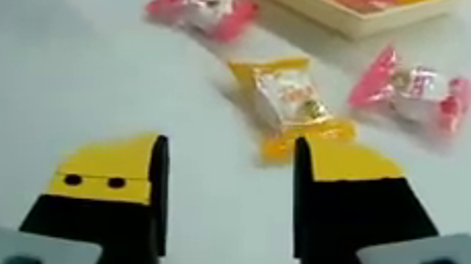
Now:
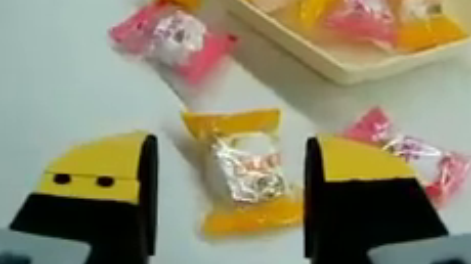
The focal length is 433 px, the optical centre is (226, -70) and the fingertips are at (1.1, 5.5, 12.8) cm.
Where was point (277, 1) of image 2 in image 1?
out of view
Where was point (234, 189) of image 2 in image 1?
[283, 116]
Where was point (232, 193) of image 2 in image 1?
[281, 120]
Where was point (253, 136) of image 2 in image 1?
[292, 72]
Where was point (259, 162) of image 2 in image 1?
[302, 89]
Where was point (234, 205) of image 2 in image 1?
[284, 130]
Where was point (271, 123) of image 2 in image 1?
[303, 67]
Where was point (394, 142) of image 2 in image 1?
[409, 72]
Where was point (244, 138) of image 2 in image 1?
[285, 73]
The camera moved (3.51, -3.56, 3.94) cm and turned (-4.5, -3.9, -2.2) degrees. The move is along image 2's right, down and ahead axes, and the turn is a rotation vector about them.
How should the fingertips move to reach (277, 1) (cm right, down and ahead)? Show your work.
Same point in image 1: out of view, so can't triangulate
Depth by eye ~ 27.0 cm
Right of the camera = (x - centre x) * depth / focal length = (277 - 226) * 27.0 / 433 = 3.2 cm
Down from the camera = (y - centre y) * depth / focal length = (1 - (-70)) * 27.0 / 433 = 4.4 cm
From the fingertips = (right, down, depth) - fingertips = (3.2, 4.4, 27.0) - (1.1, 5.5, 12.8) = (2.1, -1.1, 14.2) cm
Between the fingers? no
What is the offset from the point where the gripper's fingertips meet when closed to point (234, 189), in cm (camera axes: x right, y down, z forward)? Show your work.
Same point in image 1: (283, 116)
Lens distortion: too large to triangulate
Depth by eye ~ 16.4 cm
Right of the camera ~ 0.3 cm
Down from the camera ~ 11.3 cm
From the fingertips = (right, down, depth) - fingertips = (0.3, 11.3, 16.4) - (1.1, 5.5, 12.8) = (-0.8, 5.8, 3.6) cm
Between the fingers? no
